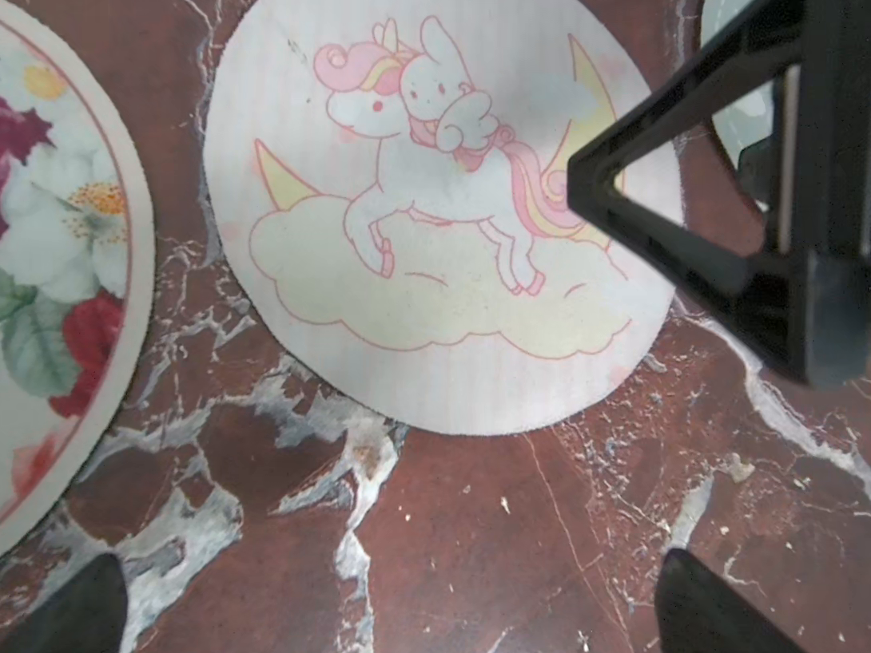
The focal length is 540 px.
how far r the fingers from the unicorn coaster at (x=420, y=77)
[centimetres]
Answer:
15.6
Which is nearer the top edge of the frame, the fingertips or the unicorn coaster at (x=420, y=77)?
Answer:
the unicorn coaster at (x=420, y=77)
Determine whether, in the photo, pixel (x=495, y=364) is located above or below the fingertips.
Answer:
above
